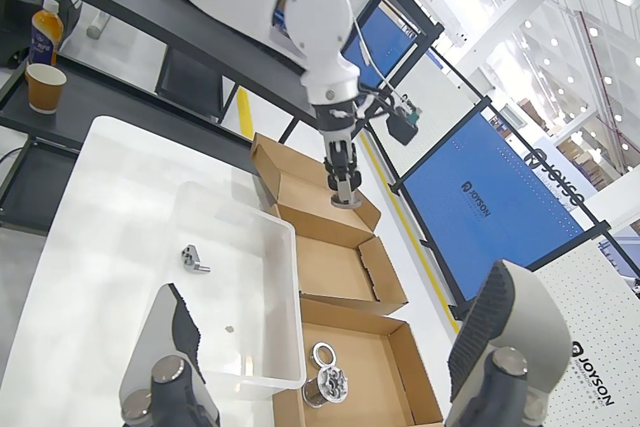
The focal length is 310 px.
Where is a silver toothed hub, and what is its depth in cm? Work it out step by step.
Location: (328, 386)
Opposite edges: (320, 369), (328, 401)
Size in the image = √((328 − 320)² + (401 − 369)²) = 33 px
Real size ≈ 4.8 cm
Depth = focal length × real size / size in the image = 310 × 4.8 / 33 = 45.1 cm
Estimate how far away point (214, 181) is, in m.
0.637
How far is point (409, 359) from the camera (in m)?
0.629
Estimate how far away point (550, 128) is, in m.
5.479
